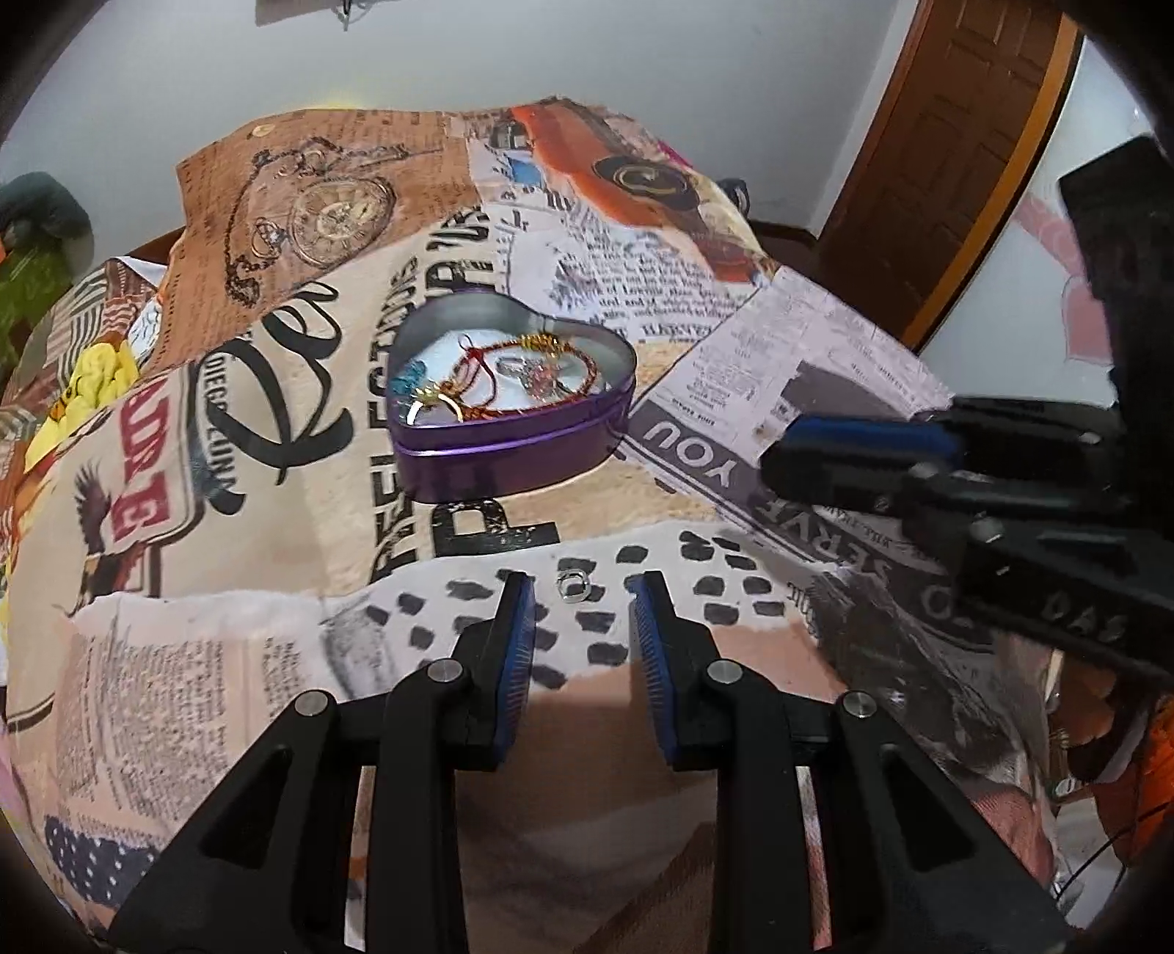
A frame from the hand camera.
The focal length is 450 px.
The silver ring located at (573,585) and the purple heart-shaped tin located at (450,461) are 5.6 cm apart.
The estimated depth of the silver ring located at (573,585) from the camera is 14.0 cm.
